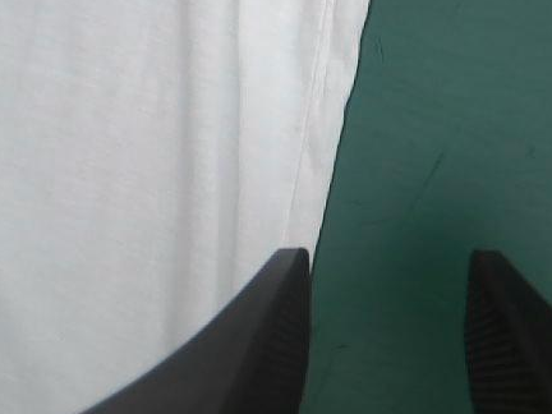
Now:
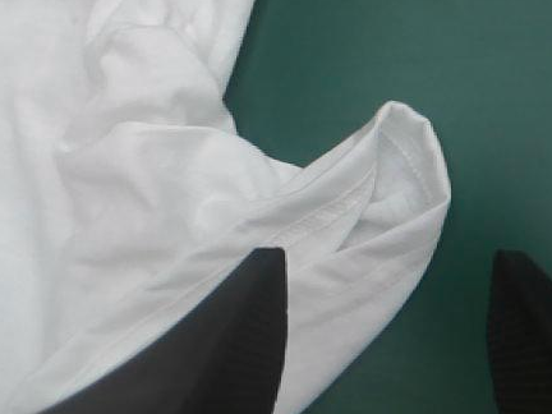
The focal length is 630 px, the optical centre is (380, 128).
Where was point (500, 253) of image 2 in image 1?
on the gripper
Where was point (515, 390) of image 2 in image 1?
on the gripper
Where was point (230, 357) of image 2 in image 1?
on the gripper
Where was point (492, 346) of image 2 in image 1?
on the gripper
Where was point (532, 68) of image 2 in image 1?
out of view
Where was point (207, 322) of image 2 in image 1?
on the gripper
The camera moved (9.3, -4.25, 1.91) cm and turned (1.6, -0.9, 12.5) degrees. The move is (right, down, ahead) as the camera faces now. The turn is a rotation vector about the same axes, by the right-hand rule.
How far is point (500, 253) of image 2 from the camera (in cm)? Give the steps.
Match in image 1: it moves with the camera, so can't triangulate
Depth ≈ 11.8 cm
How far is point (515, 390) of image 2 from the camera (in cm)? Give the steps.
Match in image 1: it moves with the camera, so can't triangulate
Depth ≈ 10.2 cm
